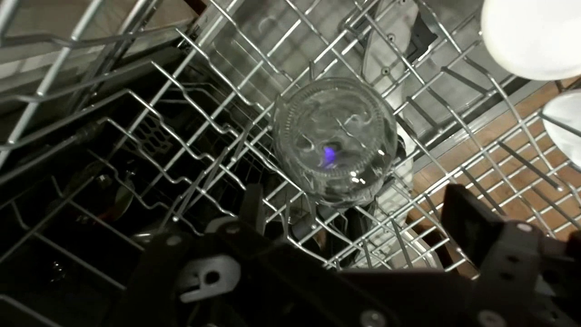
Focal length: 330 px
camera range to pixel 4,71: 28.1 centimeters
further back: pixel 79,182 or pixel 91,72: pixel 79,182
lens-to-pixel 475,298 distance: 7.4 centimeters
